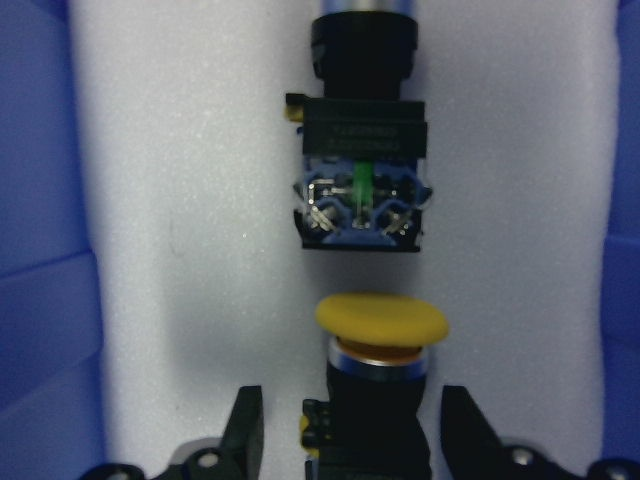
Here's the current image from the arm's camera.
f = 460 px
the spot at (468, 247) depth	0.155 m.
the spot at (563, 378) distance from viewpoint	0.160 m.
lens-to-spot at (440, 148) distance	0.151 m.
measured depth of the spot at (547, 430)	0.162 m.
